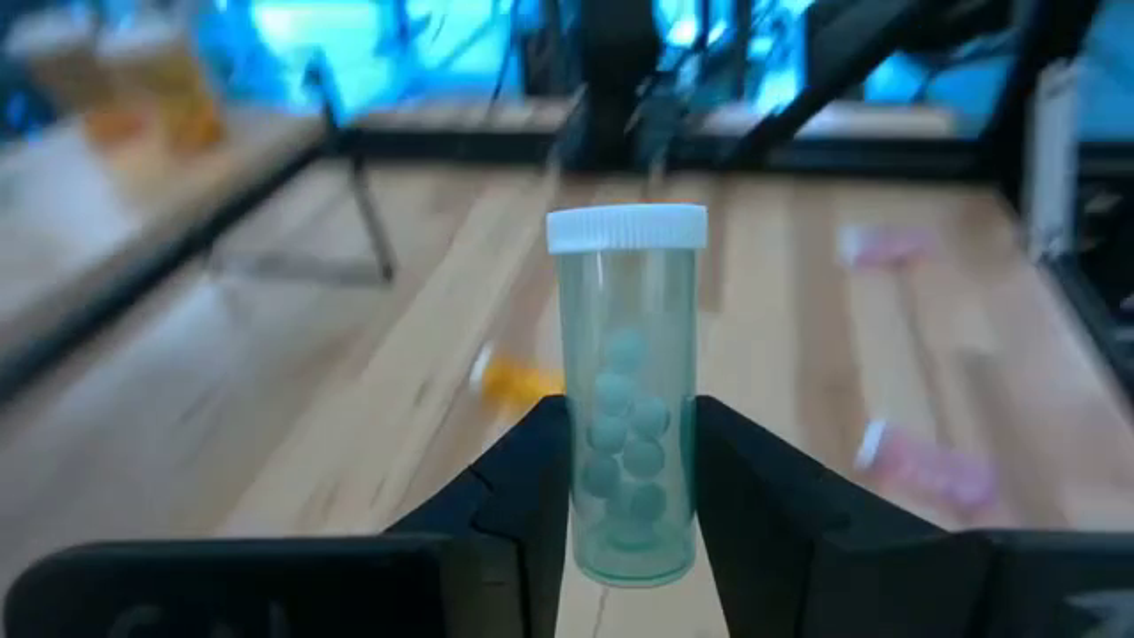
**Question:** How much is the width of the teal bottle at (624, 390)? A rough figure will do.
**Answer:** 2 centimeters

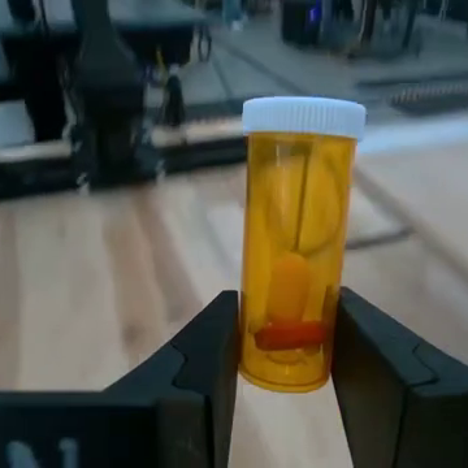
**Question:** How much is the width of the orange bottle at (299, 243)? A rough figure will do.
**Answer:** 2 centimeters

